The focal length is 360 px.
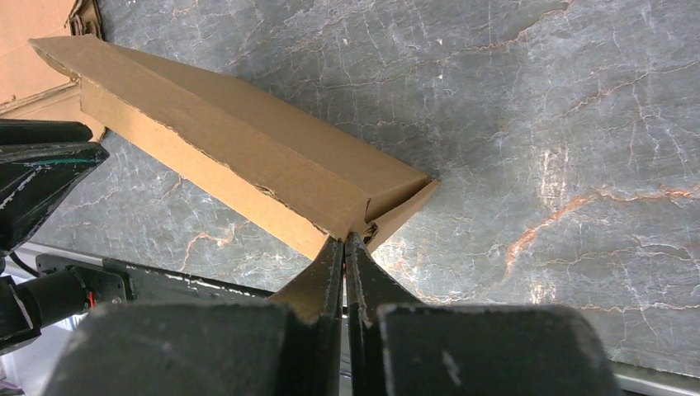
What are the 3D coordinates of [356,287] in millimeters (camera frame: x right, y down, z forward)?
(2, 22, 89)

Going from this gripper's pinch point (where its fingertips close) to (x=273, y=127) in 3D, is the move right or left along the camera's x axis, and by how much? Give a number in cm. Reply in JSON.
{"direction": "left", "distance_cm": 3.8}

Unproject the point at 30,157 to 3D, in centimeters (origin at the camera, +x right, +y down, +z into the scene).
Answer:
(-18.0, -2.4, 20.0)

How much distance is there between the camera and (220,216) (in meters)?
0.365

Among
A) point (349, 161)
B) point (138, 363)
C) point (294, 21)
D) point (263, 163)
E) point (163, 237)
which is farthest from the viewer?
point (163, 237)

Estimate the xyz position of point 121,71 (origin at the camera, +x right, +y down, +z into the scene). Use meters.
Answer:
(-0.125, -0.071, 0.196)

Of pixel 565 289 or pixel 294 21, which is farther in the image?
pixel 294 21

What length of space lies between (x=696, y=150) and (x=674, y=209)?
35mm

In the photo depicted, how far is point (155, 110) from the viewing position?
0.176 meters

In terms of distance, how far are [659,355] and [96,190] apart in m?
0.573

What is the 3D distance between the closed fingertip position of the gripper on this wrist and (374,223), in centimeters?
1.7

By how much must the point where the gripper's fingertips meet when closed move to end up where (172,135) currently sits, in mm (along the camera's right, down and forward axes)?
(-81, -47, 18)

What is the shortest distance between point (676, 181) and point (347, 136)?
8.19 inches

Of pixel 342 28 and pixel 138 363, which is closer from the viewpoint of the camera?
pixel 138 363

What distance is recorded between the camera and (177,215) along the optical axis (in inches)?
15.43

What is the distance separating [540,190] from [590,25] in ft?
0.339

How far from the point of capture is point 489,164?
0.821 ft

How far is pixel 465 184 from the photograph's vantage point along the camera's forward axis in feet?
0.852

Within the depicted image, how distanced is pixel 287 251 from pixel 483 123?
203 mm

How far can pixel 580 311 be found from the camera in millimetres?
243

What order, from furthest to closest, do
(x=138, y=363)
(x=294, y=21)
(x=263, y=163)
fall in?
(x=294, y=21) > (x=263, y=163) > (x=138, y=363)

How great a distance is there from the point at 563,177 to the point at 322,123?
17.6cm

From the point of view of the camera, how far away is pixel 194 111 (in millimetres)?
178

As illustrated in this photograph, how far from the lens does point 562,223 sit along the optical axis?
0.238m

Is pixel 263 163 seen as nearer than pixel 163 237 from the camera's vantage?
Yes

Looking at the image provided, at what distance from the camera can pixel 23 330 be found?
0.399m

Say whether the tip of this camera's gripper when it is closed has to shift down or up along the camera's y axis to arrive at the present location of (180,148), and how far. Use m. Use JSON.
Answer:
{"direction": "up", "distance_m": 0.041}
